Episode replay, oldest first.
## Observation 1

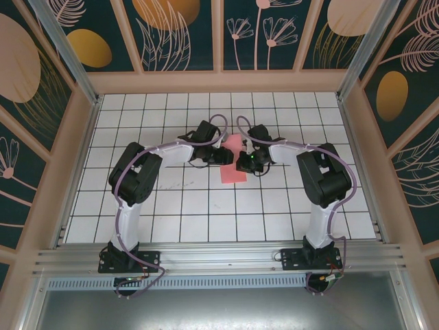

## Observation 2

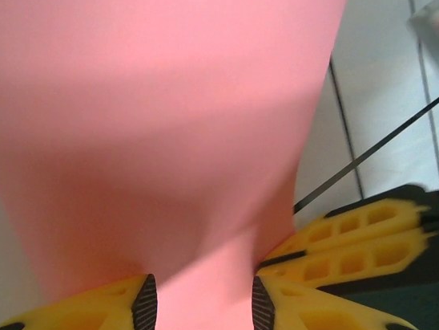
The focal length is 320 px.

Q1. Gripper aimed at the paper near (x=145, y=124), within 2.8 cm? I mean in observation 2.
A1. No

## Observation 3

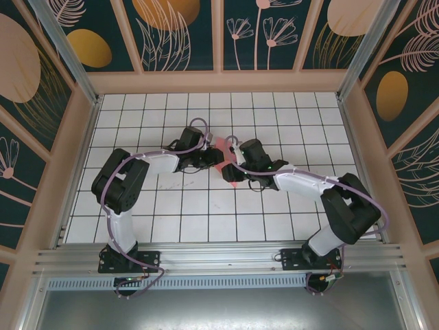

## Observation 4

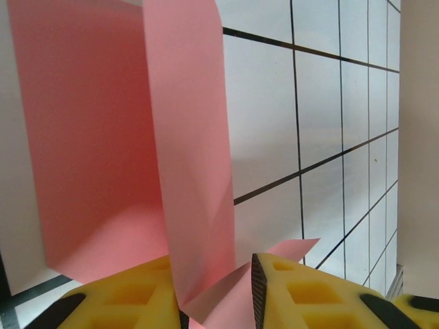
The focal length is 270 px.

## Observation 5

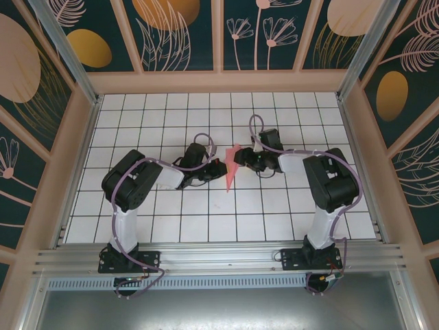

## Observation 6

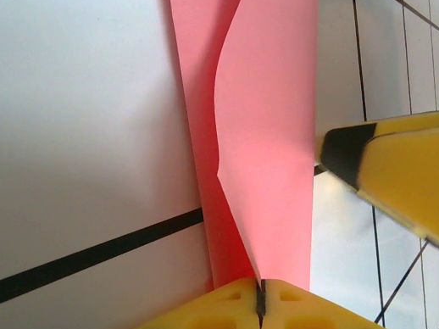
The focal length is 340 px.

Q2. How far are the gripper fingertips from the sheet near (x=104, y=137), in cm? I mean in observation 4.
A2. 6.5 cm

